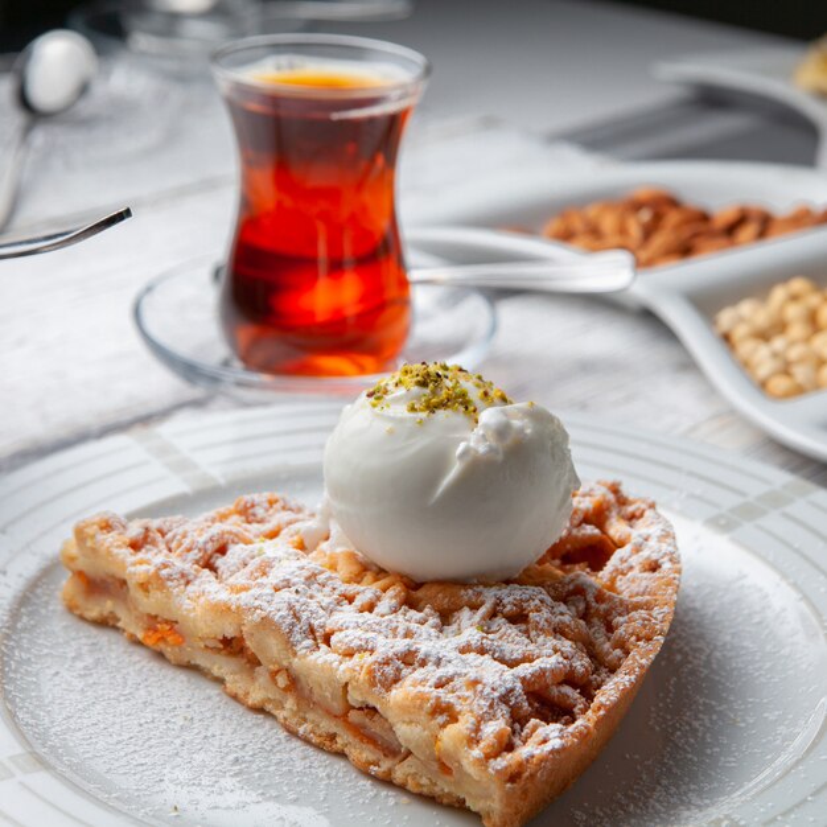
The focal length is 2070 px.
Which is nearer to the camera, would you say: the apple pie crust @ x=400, y=641 or the tulip-shaped tea glass @ x=316, y=201?
=> apple pie crust
Determine whether the spoon handle @ x=538, y=275 is positioned at a distance of less than 100 cm from the camera.
=> Yes.
camera to the glass saucer @ x=215, y=365 distance pls
In centimeters, please. Leave out the unit.
=> 55.2
